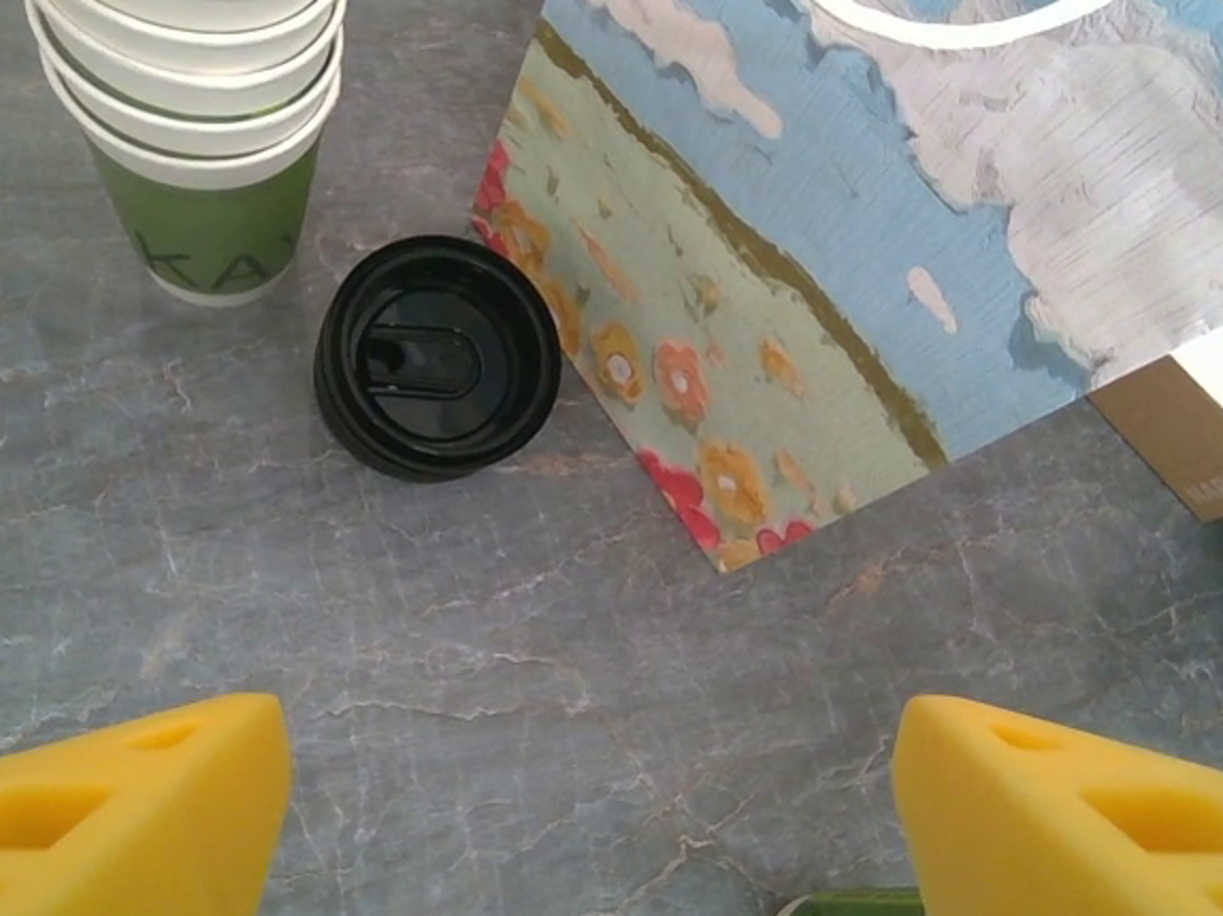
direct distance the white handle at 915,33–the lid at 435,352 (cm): 20
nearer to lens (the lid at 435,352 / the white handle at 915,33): white handle
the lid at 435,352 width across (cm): 9
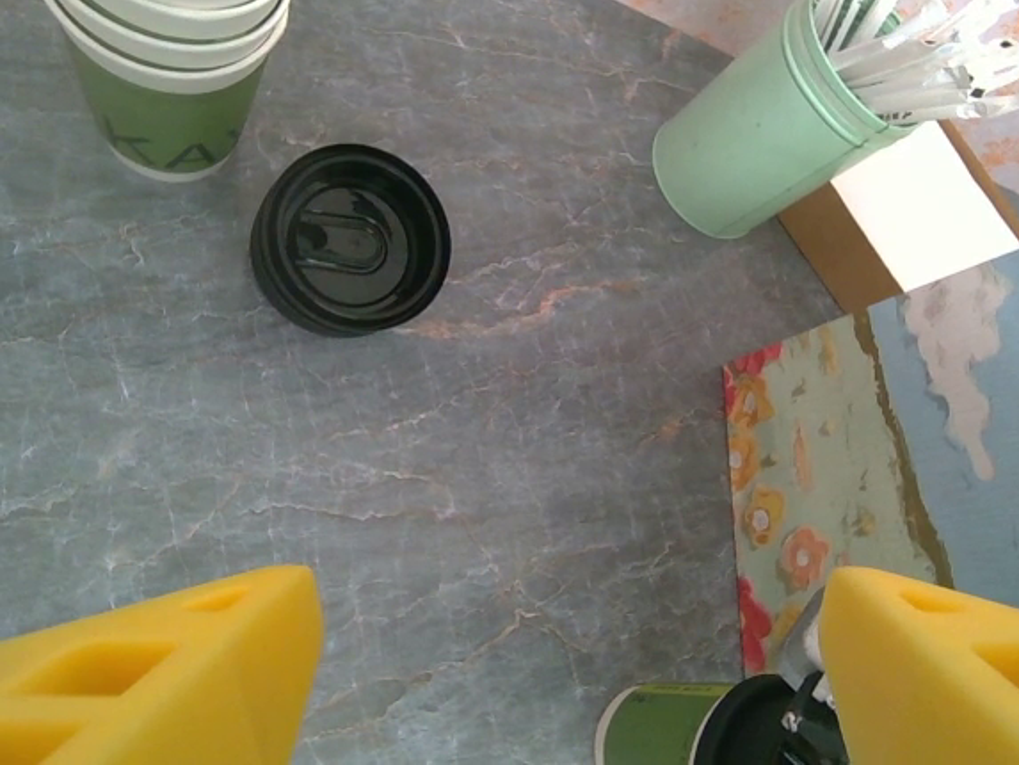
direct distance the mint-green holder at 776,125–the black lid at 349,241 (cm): 26
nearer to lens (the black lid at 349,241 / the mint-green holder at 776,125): black lid
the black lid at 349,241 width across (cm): 9
